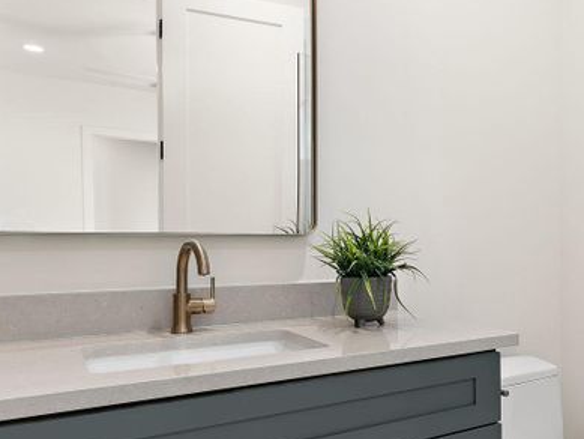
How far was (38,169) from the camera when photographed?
155 centimetres

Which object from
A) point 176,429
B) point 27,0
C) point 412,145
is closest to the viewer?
point 176,429

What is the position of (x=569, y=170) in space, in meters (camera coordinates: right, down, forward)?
(1.02, -0.18, 2.14)

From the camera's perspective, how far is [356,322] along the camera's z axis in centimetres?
158

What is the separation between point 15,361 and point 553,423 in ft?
4.72

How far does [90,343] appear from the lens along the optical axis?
1452 mm

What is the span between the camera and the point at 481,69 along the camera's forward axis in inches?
80.4

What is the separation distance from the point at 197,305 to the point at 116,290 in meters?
0.19

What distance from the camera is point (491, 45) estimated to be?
2.07 m

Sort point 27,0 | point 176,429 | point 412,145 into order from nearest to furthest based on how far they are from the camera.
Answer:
point 176,429, point 27,0, point 412,145

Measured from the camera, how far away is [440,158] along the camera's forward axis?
1.97 meters

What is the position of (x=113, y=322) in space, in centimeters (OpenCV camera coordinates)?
(-40, 24, 157)

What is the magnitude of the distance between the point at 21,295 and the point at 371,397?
0.81 metres

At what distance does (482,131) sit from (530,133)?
22cm

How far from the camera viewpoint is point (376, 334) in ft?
4.77

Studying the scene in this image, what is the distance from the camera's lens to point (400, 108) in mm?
1920

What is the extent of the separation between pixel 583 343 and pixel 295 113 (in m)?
1.29

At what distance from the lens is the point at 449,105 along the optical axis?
1989 millimetres

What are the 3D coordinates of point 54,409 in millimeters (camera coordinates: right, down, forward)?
(-333, 280, 990)

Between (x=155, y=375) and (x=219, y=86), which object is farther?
(x=219, y=86)

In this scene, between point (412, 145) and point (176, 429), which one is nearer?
point (176, 429)

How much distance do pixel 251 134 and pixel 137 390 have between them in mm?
869

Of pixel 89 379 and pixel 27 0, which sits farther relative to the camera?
pixel 27 0
